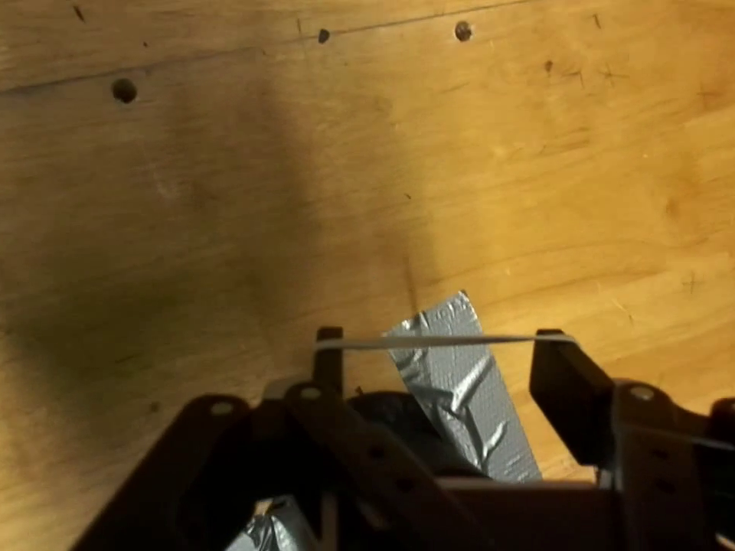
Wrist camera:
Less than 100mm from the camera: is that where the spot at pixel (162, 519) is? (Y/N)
Y.
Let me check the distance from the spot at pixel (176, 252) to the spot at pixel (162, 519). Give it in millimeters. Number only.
168
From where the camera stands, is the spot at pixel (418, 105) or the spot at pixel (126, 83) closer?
spot at pixel (126, 83)
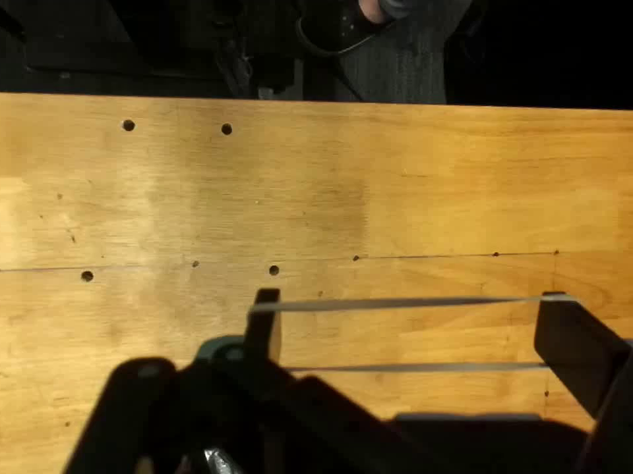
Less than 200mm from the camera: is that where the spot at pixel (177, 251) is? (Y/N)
N.
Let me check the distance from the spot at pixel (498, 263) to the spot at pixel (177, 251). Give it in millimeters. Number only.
307
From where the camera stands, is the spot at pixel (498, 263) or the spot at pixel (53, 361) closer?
spot at pixel (53, 361)
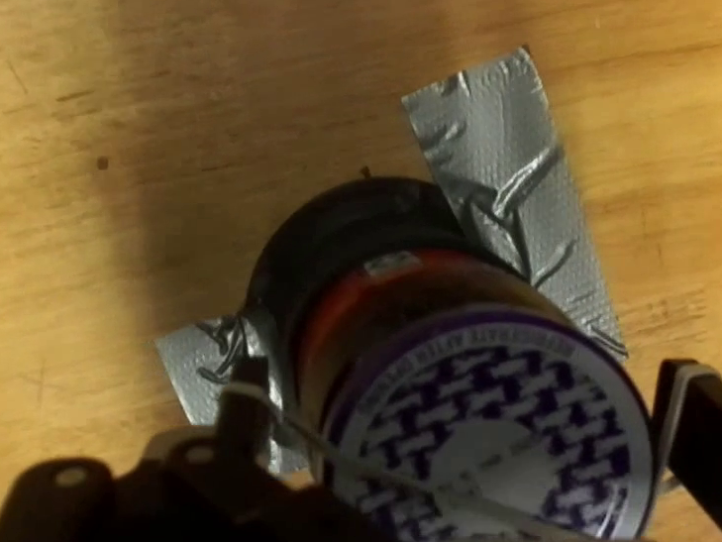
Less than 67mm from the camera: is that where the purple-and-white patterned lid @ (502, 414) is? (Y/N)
N.
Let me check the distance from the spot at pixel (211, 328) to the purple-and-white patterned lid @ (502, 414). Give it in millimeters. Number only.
145
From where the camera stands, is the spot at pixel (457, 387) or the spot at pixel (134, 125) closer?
spot at pixel (457, 387)
